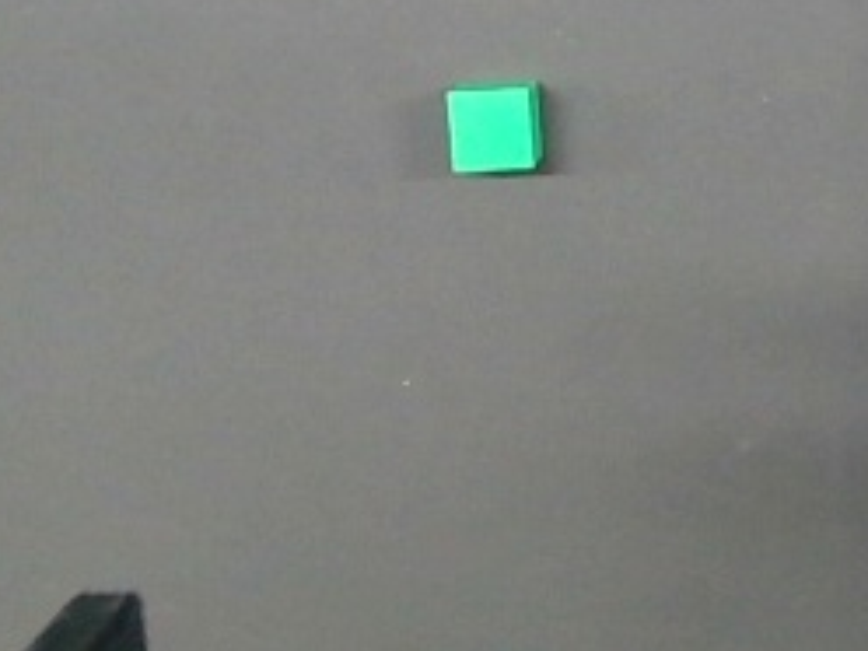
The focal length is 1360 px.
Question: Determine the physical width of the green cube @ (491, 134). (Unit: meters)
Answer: About 0.042 m across.

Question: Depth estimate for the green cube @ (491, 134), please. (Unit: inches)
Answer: Looks like 22.8 in.

